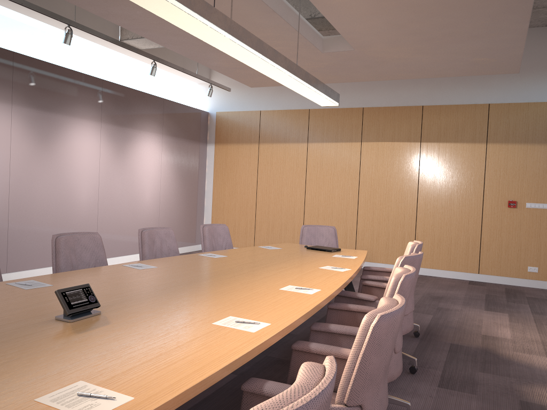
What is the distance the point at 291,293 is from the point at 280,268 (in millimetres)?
937

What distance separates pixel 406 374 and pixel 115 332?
8.32 feet

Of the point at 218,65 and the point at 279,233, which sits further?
the point at 279,233

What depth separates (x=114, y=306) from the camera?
96.9 inches

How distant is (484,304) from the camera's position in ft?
20.8

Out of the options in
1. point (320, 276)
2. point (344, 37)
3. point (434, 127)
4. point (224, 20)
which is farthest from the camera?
point (434, 127)

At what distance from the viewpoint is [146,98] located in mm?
8554

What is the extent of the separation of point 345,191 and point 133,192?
12.9 feet

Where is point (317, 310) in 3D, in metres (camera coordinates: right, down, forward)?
(0.25, 0.61, 2.72)

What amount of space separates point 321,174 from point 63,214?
4.71m

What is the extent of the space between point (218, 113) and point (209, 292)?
7851mm

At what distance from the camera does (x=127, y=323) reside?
7.15ft

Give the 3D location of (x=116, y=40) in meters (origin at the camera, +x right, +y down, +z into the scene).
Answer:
(-2.01, -2.11, 6.07)

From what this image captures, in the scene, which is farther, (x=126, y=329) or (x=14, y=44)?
(x=14, y=44)

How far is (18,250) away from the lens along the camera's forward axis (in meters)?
6.41

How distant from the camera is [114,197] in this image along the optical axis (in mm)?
7958

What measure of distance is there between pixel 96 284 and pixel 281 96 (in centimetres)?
734

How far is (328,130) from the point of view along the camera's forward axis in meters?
9.25

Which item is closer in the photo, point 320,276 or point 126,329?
point 126,329

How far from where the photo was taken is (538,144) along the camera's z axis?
7.74 meters

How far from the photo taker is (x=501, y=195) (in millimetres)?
7972

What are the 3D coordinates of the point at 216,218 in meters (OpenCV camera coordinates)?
(-1.24, 0.29, 10.34)

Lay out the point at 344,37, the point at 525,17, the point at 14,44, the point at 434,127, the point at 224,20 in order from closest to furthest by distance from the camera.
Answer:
the point at 224,20 → the point at 525,17 → the point at 344,37 → the point at 14,44 → the point at 434,127
